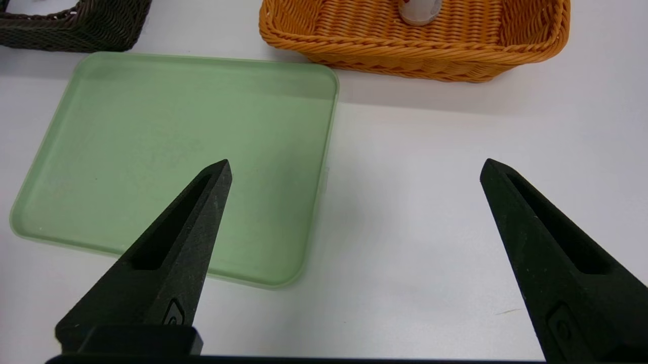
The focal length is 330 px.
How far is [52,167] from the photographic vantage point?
43.0 cm

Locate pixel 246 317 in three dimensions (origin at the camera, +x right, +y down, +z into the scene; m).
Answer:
(-0.082, 0.138, 0.338)

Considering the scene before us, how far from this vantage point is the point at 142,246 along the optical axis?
0.257 ft

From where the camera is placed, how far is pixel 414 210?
34.9 cm

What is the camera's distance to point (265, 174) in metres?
0.383

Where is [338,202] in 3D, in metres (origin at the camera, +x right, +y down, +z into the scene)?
(0.014, 0.020, 0.363)

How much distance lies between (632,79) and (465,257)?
0.915 feet

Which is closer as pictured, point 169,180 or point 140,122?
point 169,180

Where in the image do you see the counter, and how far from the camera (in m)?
(404,228), 0.344 m

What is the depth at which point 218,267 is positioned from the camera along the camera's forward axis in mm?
357

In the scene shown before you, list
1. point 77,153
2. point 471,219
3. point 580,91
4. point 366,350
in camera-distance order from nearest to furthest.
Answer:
point 366,350
point 471,219
point 580,91
point 77,153

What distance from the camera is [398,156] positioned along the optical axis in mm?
370

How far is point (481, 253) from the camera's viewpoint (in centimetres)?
32.6

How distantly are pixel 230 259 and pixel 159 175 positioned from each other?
0.145 metres

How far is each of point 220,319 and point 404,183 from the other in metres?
0.243

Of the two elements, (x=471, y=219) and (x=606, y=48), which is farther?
(x=606, y=48)

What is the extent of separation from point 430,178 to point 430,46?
134mm

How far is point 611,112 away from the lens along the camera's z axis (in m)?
0.353
